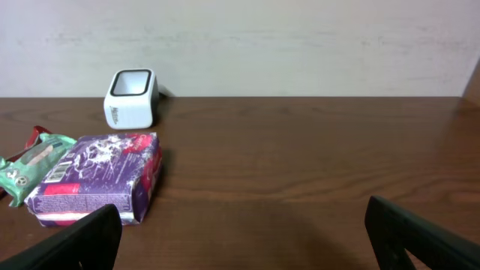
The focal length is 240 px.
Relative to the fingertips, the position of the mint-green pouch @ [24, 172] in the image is higher.
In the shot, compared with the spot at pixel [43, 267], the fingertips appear higher.
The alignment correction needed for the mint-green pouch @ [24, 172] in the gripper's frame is 28.3 centimeters left and 10.6 centimeters down.
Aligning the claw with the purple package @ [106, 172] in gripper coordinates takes 15.4 centimeters left and 8.7 centimeters down.
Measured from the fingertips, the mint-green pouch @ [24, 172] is 35.9 centimeters away.
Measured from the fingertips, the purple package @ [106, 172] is 24.2 centimeters away.
